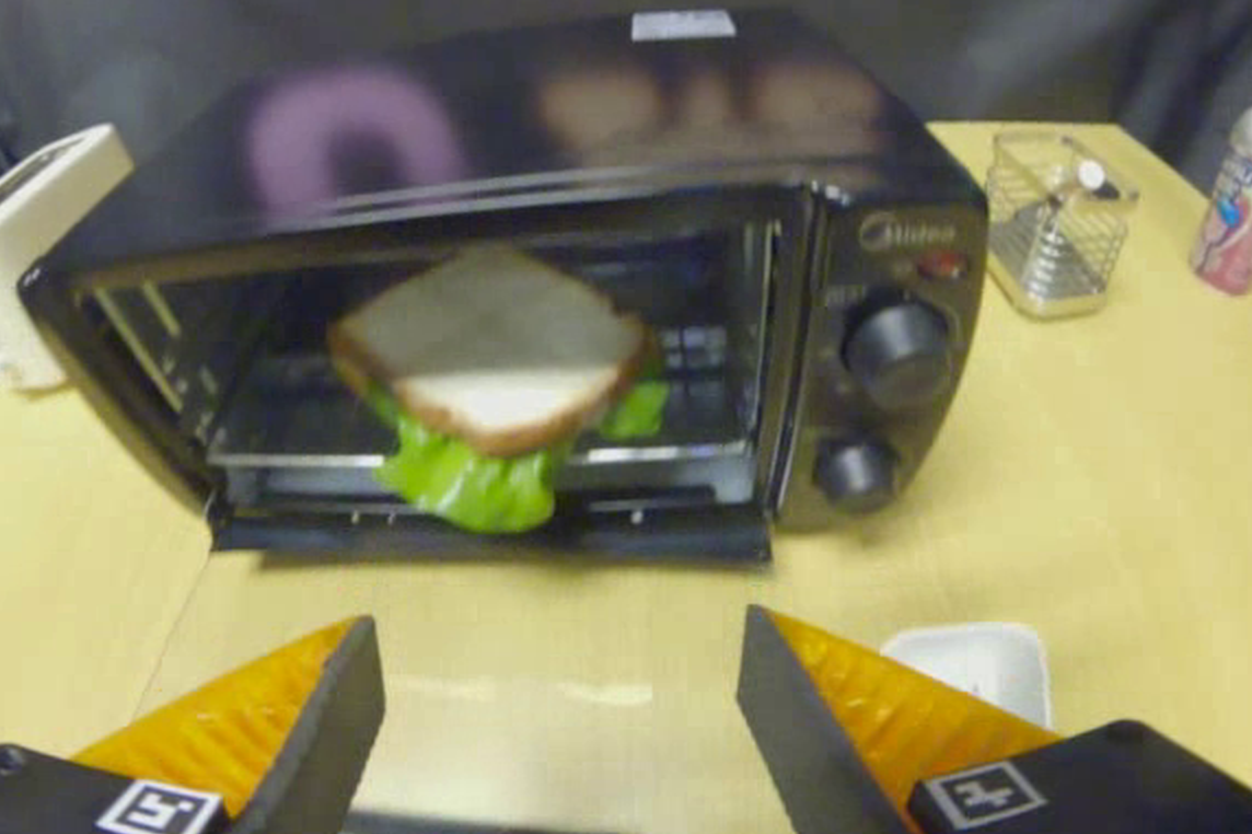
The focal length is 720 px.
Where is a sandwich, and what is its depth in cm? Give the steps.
Location: (493, 379)
Edge pixels: (396, 440), (637, 320)
Apparent size = √((637 - 396)² + (440 - 320)²) = 269 px
Physical size ≈ 10.9 cm
Distance = focal length × physical size / apparent size = 720 × 10.9 / 269 = 29.2 cm
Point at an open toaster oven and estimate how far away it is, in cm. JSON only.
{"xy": [878, 261], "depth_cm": 19.3}
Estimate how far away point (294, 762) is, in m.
0.084
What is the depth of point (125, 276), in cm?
21.8
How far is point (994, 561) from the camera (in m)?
0.286
